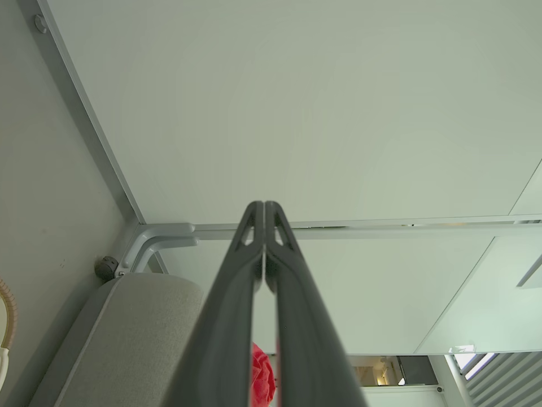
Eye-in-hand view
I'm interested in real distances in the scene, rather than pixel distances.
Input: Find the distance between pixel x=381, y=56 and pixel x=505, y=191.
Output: 0.525 m
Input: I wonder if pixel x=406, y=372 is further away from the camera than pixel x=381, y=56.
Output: Yes
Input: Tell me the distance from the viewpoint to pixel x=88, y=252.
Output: 0.690 m
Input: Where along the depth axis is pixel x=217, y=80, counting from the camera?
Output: 0.570 m
